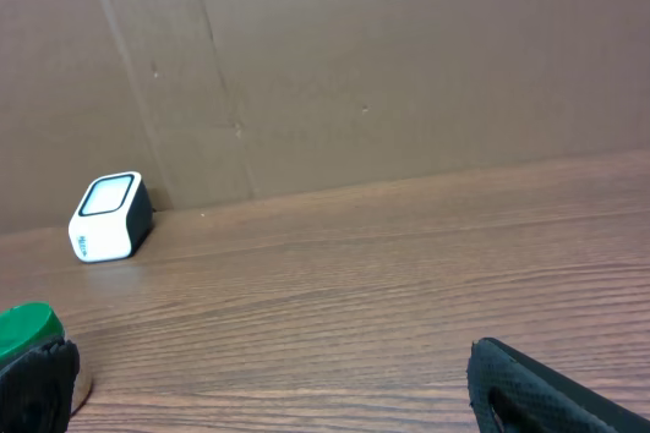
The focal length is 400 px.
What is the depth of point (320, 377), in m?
0.31
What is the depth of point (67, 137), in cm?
66.4
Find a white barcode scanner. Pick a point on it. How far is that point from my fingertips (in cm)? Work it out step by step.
Where the fingertips would meet: at (279, 357), depth: about 9.5 cm
White barcode scanner: at (110, 224), depth: about 54.3 cm
Forward = object depth - fingertip depth = 54.3 - 9.5 = 44.8 cm
Right of the fingertips: about -23.2 cm
Down from the fingertips: about -1.7 cm
Straight-line distance = sqrt(forward^2 + right^2 + down^2) = sqrt(44.8^2 + (-23.2)^2 + (-1.7)^2) = 50.5 cm
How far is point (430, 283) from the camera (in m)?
0.38
